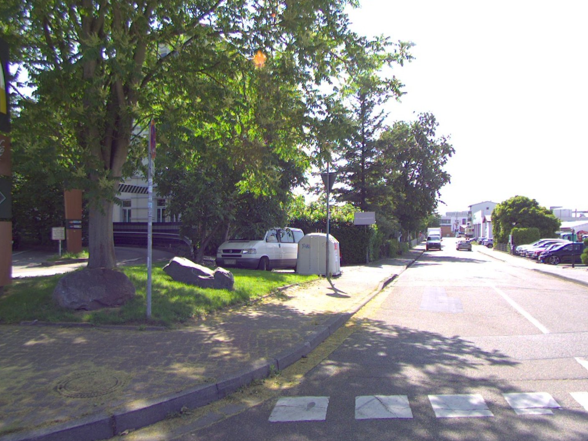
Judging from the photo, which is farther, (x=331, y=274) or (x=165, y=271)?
(x=331, y=274)

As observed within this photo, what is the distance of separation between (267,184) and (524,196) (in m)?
46.7

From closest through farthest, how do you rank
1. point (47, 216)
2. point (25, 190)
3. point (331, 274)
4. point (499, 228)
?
1. point (331, 274)
2. point (25, 190)
3. point (47, 216)
4. point (499, 228)

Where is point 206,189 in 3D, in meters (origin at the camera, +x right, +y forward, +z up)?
(-3.68, 16.87, 1.27)

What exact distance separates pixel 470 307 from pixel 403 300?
144 cm

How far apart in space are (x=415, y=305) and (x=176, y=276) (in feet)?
17.6

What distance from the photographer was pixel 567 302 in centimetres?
1032

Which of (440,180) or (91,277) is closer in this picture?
(91,277)

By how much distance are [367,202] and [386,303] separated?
27.6 metres

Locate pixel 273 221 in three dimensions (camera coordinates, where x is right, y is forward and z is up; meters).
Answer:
(-0.84, 16.27, -0.03)

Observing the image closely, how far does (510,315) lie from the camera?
328 inches

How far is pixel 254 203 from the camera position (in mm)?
16182

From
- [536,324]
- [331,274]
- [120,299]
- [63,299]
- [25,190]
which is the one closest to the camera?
[63,299]

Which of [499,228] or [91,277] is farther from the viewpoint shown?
[499,228]

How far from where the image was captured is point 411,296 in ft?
34.9

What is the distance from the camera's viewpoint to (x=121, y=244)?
76.6 ft

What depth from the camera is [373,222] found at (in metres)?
25.4

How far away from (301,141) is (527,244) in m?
36.1

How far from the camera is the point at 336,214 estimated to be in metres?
25.5

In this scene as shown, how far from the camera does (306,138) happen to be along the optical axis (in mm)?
9954

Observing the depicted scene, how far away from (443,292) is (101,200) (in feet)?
29.7

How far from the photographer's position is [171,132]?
24.1 feet

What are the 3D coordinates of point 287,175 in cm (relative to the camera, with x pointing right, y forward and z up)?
(-29, 1671, 173)
